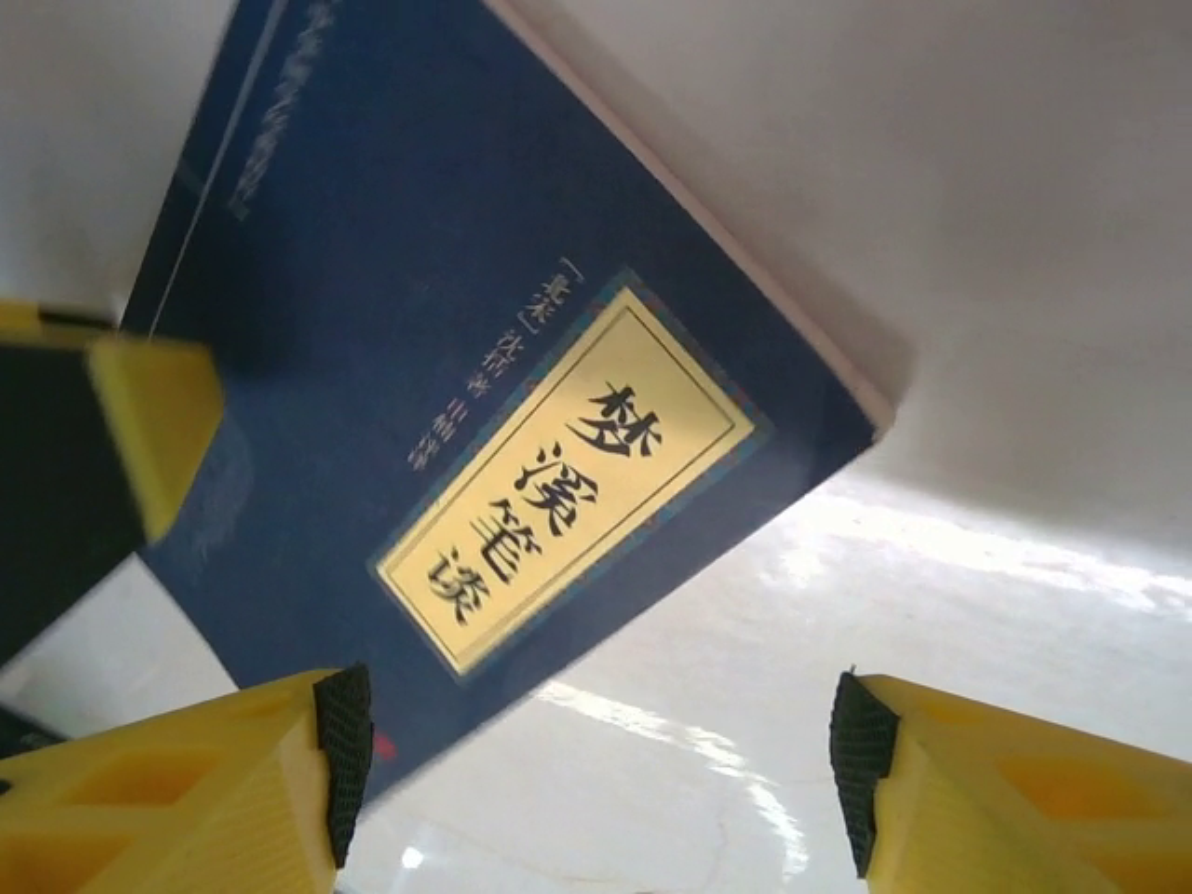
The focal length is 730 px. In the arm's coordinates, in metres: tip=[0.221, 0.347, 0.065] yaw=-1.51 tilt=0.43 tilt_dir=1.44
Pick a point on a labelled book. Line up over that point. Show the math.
Labelled book: at (561, 468)
Going straight down, the gripper lands at: (707, 544)
Gap right in the image ≈ -0.028 m
Gap up in the image ≈ 0.011 m
Image right, in the arm's axes = (cos(yaw), sin(yaw)) = (cos(-1.51), sin(-1.51)) = (0.061, -0.998)
Image up, in the arm's axes = (-sin(yaw), cos(yaw)) = (0.998, 0.061)
Move = gap right × image right + gap up × image up = -0.028 × (0.061, -0.998) + 0.011 × (0.998, 0.061) = (0.009, 0.029) m
Goal = tip + move = (0.221, 0.347) + (0.009, 0.029) = (0.230, 0.376) m
Distance to move = √(0.009² + 0.029²) = 0.030 m
Lined up before the move (within 0.02 m)? 0.030 ≥ 0.02, so no
